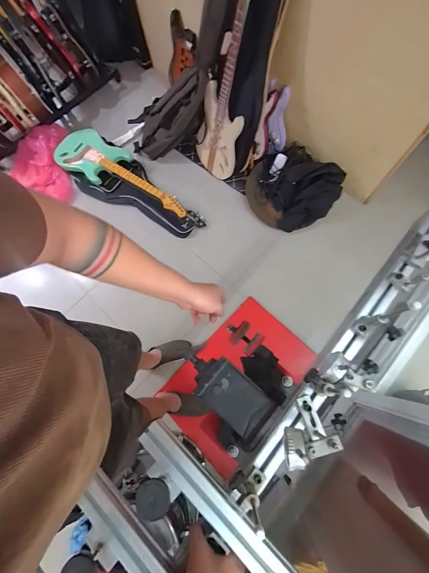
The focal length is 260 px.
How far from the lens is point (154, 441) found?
1.440 feet

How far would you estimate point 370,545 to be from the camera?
81.1 cm

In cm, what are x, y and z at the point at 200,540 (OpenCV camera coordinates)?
(-2.1, 38.7, 39.9)

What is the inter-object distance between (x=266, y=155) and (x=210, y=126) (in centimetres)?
37.1

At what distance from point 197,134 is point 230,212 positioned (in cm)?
49.0

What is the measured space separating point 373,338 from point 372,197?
0.845m

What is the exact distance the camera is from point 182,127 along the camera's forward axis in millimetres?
1527

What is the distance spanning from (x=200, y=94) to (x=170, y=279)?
1321 mm

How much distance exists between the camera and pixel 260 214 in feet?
5.236

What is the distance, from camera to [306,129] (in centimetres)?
149.8

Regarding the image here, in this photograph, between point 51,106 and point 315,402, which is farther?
point 51,106

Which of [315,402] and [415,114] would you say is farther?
[415,114]

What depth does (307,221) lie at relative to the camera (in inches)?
59.85

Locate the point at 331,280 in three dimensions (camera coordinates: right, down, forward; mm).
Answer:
(734, -39, 1628)

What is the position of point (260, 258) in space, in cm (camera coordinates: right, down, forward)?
(27.3, -16.4, 153.2)

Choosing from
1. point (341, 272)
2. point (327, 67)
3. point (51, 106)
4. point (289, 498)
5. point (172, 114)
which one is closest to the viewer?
point (289, 498)

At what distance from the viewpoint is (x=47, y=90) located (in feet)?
5.708

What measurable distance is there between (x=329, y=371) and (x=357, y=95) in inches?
58.99

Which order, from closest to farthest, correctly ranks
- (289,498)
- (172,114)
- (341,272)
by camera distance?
(289,498) → (172,114) → (341,272)

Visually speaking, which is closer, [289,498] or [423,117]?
[289,498]

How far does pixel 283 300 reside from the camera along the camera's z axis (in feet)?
5.325

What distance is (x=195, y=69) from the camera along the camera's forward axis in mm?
1411

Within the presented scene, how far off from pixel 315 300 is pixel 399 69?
1183mm
